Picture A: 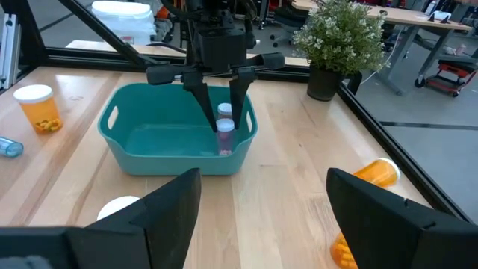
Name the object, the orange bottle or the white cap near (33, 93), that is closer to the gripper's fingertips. the orange bottle
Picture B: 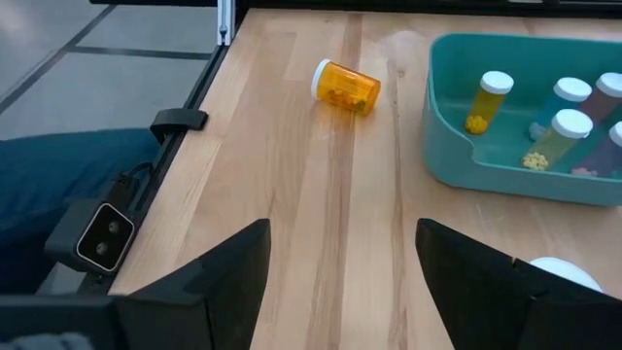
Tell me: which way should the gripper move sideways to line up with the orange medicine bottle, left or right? right
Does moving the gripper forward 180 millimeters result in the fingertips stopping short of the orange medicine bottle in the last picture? yes
